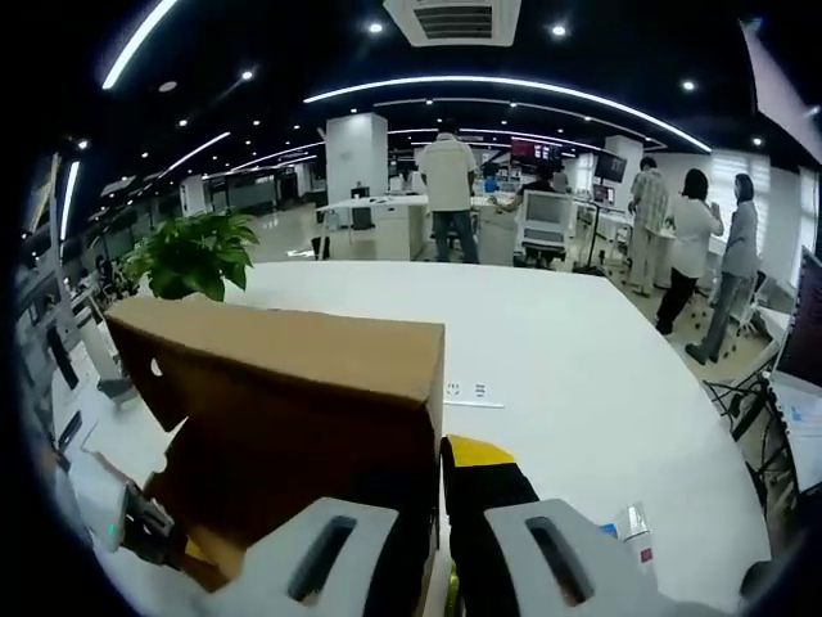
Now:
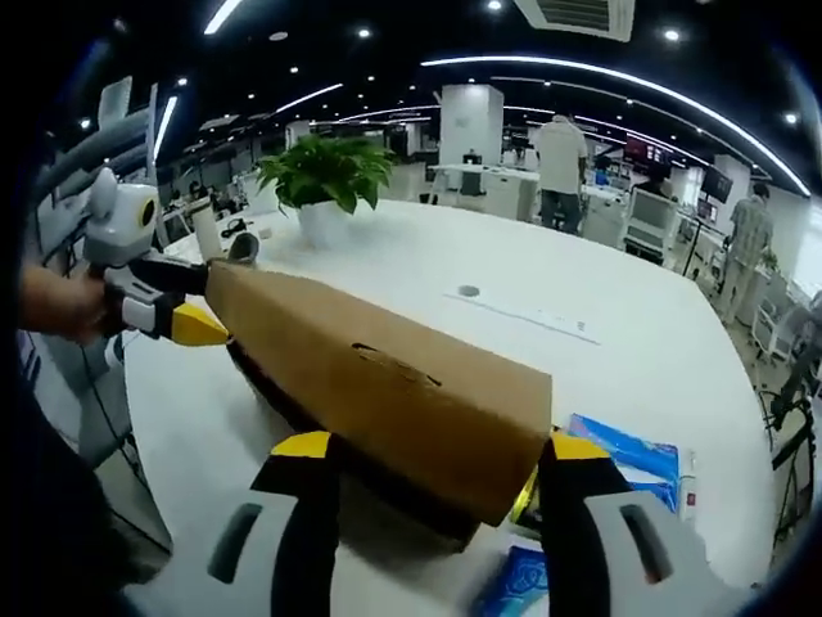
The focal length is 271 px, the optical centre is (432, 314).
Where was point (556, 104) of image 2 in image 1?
[440, 121]
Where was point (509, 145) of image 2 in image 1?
[396, 171]
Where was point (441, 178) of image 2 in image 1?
[331, 217]
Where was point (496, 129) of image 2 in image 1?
[381, 156]
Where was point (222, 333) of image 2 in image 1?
moved
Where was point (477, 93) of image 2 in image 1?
[360, 123]
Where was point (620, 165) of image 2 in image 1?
[509, 167]
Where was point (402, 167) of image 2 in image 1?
[294, 211]
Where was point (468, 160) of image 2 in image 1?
[355, 194]
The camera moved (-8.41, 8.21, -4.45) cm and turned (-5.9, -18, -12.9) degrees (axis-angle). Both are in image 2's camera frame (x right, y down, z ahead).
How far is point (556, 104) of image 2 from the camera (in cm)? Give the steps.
Same point in image 1: (440, 121)
Lens distortion: too large to triangulate
Depth by eye ≈ 415.4 cm
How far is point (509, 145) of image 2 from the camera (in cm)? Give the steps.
Same point in image 1: (396, 171)
Lens distortion: too large to triangulate
Depth by eye ≈ 511.4 cm
